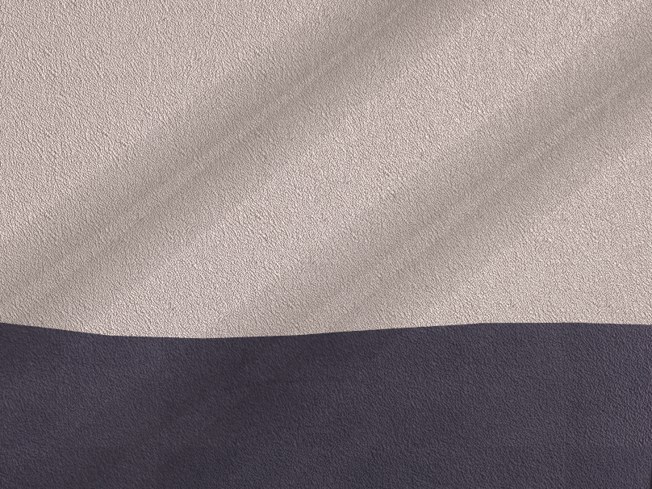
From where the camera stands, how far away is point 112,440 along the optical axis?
0.88m

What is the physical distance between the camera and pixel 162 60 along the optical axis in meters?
0.90

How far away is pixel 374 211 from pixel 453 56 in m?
0.22

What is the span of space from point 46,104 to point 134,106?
11 cm

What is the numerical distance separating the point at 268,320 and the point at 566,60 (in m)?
0.50

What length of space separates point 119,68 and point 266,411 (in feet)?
1.53

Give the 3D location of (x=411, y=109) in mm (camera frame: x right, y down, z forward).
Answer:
(108, -170, 902)

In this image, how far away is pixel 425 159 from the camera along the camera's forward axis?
2.96 feet

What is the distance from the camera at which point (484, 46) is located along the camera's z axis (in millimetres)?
902

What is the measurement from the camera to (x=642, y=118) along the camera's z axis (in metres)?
0.90

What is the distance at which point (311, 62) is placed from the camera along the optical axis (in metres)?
0.90

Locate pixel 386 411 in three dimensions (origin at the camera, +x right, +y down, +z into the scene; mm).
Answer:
(75, 205, 880)

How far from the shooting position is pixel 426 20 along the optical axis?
901 mm

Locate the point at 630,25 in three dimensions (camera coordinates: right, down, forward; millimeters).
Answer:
(384, -276, 901)

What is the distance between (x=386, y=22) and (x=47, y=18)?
428 millimetres

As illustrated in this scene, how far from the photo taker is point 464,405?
2.89ft

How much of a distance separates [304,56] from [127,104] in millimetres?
231

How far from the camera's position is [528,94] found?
2.96 feet
